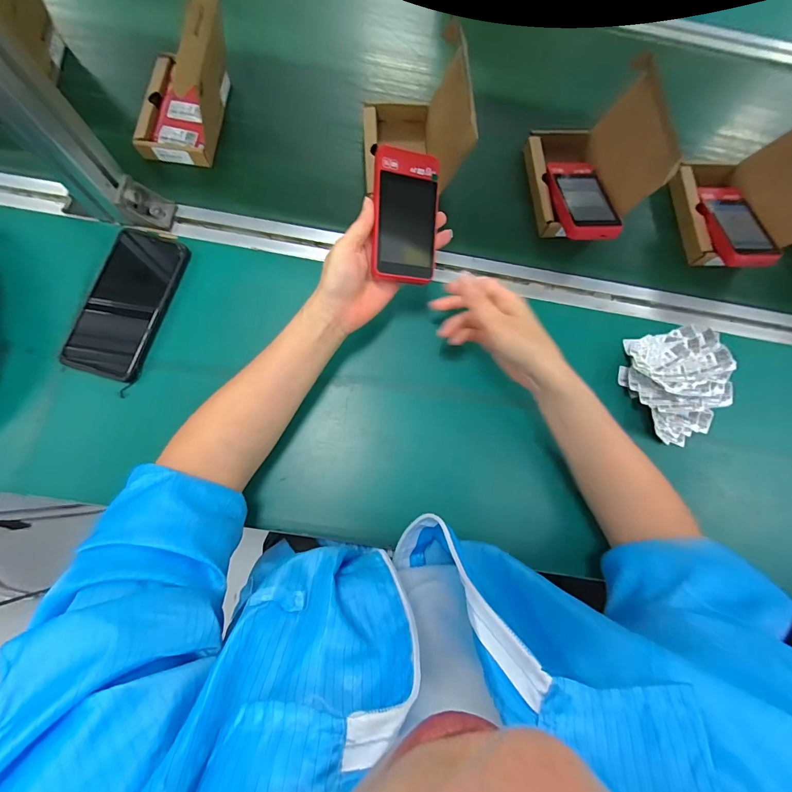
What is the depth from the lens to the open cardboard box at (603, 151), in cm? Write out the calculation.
Edge pixels: (649, 54), (539, 236)
Actual span across the line of sight ≈ 25.1 cm
Span in pixels = sqrt((649 - 539)^2 + (236 - 54)^2) = 213 px
Focal length ≈ 390 px
Distance from the camera = focal length * actual span / span in pixels = 390 * 25.1 / 213 = 46.0 cm
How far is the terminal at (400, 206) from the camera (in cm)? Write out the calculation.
Edge pixels: (406, 149), (405, 284)
Actual span across the line of sight ≈ 13.0 cm
Span in pixels = sqrt((406 - 405)^2 + (284 - 149)^2) = 135 px
Distance from the camera = focal length * actual span / span in pixels = 390 * 13.0 / 135 = 37.6 cm
